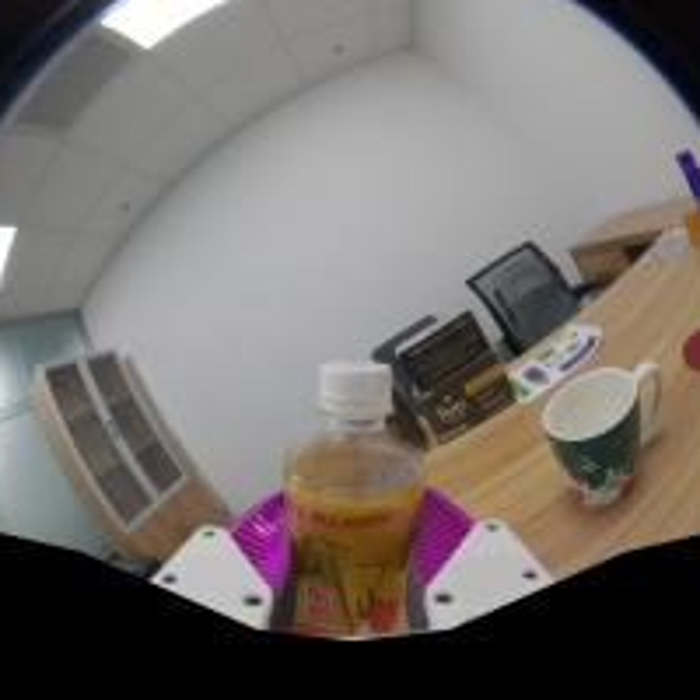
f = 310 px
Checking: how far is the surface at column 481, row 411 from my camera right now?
The camera sees the surface at column 481, row 411 at a depth of 45 cm.
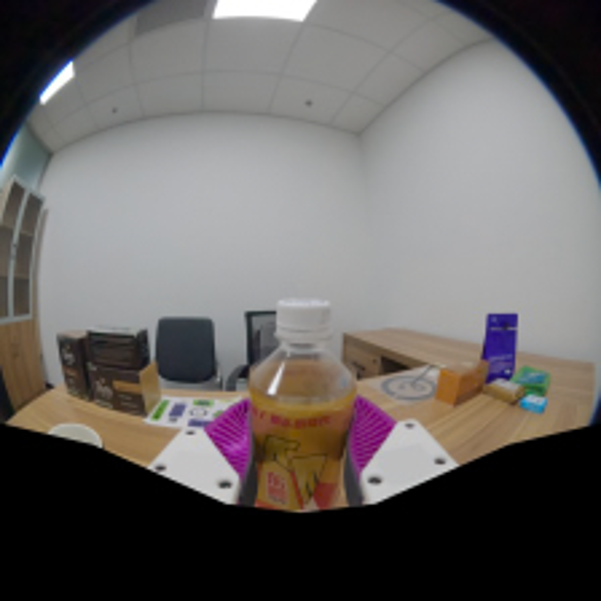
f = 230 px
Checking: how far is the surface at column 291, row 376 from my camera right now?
The camera sees the surface at column 291, row 376 at a depth of 10 cm.
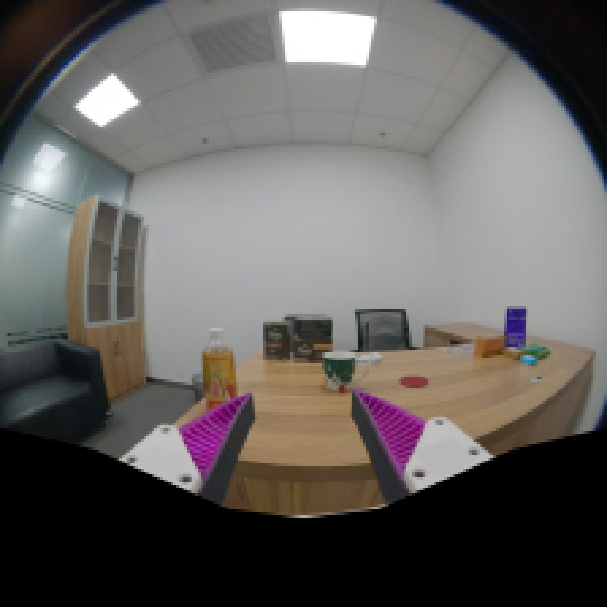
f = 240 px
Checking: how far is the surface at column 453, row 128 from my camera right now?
The camera sees the surface at column 453, row 128 at a depth of 138 cm.
